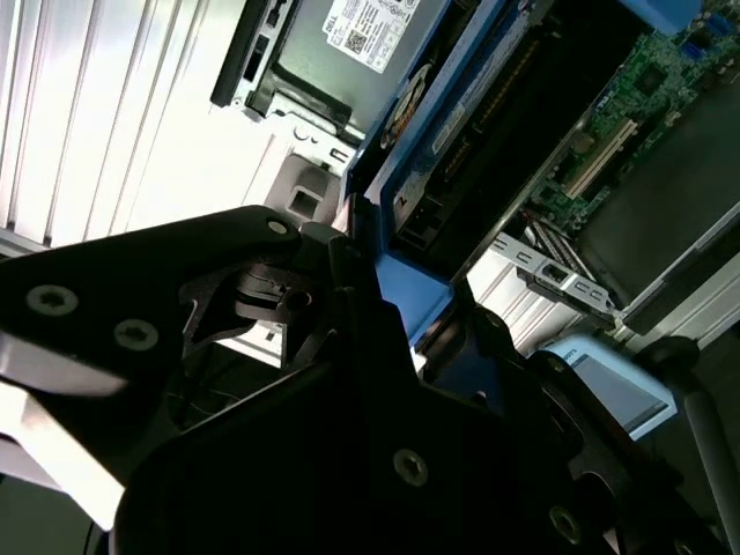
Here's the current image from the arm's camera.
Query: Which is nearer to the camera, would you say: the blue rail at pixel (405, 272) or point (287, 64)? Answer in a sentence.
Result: Between the blue rail at pixel (405, 272) and point (287, 64), the lens is nearest to the blue rail at pixel (405, 272).
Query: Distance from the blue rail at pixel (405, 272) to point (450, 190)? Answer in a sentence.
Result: distance from point (450, 190) to the blue rail at pixel (405, 272) is roughly 2.6 centimetres
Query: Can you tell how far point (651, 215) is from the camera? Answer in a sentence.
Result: Point (651, 215) has a depth from the camera of 39.2 centimetres.
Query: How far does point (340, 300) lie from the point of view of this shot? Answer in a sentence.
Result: The image puts point (340, 300) at a depth of 9.6 centimetres.
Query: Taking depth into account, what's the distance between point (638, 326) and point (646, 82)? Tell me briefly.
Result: Straight-line distance, point (638, 326) to point (646, 82): 22.2 centimetres.
